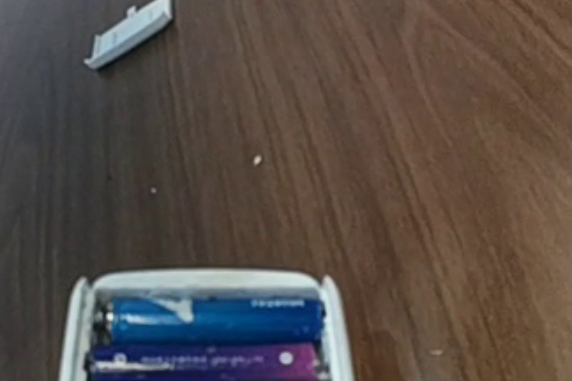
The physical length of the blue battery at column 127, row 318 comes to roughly 4 centimeters.
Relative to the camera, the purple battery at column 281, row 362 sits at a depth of 11 centimeters.
